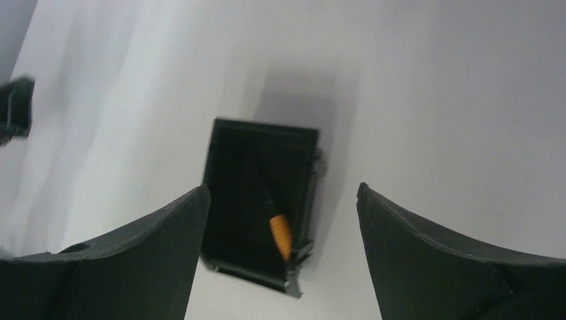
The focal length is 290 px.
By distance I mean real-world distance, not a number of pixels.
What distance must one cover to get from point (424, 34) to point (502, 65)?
0.087 metres

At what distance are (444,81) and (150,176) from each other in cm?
40.8

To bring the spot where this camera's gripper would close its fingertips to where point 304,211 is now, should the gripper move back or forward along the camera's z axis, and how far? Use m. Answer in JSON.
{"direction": "forward", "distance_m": 0.126}

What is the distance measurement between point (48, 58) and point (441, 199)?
67.8 centimetres

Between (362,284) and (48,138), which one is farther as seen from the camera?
(48,138)

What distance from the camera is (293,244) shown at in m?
0.272

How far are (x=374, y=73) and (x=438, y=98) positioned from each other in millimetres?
76

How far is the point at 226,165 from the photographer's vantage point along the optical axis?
0.335m

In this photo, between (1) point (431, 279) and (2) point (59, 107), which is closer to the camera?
(1) point (431, 279)

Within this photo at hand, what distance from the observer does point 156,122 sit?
0.431 meters

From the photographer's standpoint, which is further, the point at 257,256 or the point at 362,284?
the point at 257,256

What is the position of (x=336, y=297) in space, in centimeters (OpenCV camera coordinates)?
(5.9, 15.8, 32.9)

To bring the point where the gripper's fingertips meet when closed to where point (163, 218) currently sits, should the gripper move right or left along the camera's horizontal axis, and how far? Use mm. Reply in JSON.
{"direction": "left", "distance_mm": 40}

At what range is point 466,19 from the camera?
31.8 cm

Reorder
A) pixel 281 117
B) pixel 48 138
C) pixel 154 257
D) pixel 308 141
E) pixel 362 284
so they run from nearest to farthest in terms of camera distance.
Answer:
1. pixel 154 257
2. pixel 308 141
3. pixel 362 284
4. pixel 281 117
5. pixel 48 138

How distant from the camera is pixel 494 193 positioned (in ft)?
0.961

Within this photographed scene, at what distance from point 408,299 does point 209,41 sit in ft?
1.388

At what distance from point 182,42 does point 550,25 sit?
0.452 meters

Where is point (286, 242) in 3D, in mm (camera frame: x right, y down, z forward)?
(1, 94, 329)

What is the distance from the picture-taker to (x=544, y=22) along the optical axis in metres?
0.296

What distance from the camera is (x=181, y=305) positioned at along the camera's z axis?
4.26 inches

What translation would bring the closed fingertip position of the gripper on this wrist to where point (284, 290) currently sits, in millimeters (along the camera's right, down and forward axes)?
(0, 125, 162)

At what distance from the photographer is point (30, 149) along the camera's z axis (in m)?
0.510

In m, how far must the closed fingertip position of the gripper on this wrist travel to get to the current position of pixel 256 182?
0.225

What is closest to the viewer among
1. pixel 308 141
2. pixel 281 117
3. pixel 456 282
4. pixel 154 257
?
pixel 456 282

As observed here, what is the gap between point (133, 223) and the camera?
9.2 cm

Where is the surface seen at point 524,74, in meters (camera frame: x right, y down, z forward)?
(0.249, -0.089, 0.296)
